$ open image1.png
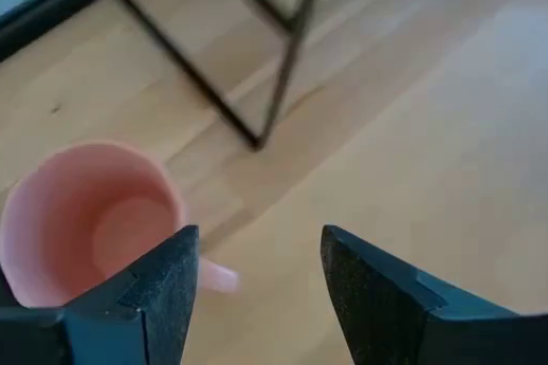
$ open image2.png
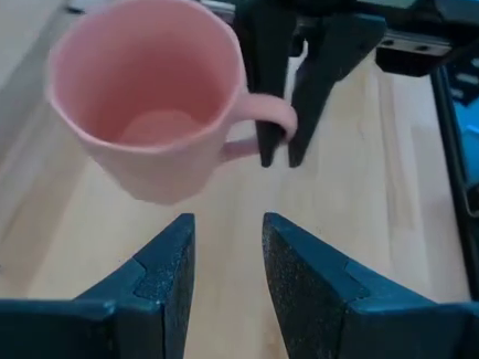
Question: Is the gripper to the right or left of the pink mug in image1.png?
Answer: Right.

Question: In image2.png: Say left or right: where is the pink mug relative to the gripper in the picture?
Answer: Left.

